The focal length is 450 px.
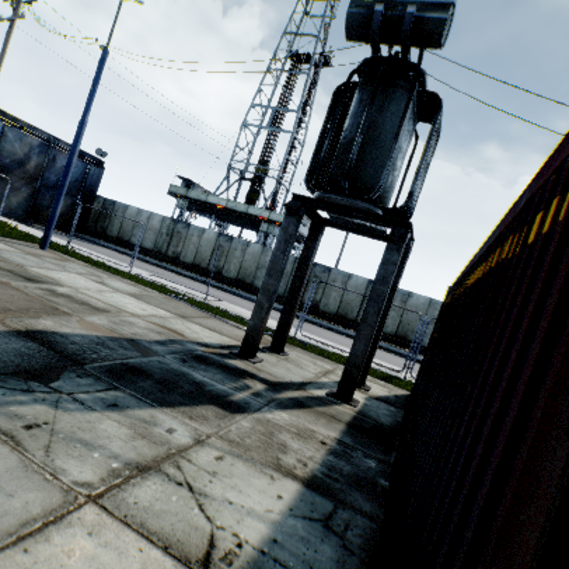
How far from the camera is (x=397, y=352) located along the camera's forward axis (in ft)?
82.9

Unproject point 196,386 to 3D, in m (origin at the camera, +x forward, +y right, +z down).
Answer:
(6.47, -1.30, 1.48)

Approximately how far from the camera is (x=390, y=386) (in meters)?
12.8

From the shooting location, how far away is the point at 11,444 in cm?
328

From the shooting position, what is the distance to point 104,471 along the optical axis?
344cm

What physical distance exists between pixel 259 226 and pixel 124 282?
28328 millimetres

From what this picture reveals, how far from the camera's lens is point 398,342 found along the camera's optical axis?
28157 millimetres

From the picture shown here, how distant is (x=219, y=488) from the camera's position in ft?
12.8

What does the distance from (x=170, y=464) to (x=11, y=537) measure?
5.33 feet

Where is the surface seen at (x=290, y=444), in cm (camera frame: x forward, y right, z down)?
(557, 4, 195)

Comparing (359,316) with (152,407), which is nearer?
(152,407)

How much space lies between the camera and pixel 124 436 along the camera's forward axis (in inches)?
163

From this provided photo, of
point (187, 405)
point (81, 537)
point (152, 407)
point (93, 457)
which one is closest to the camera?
point (81, 537)

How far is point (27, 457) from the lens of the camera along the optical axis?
126 inches

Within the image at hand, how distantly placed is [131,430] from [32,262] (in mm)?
9909

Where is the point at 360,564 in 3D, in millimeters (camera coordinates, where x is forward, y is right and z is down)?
(3640, 562, 2156)

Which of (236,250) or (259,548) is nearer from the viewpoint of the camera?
(259,548)

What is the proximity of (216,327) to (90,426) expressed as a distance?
8.20m

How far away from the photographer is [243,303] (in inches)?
964

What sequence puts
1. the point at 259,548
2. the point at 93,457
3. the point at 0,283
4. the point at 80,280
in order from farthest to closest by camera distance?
1. the point at 80,280
2. the point at 0,283
3. the point at 93,457
4. the point at 259,548

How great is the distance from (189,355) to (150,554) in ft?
17.8

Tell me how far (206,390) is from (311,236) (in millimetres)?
6071

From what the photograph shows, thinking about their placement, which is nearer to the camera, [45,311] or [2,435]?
[2,435]
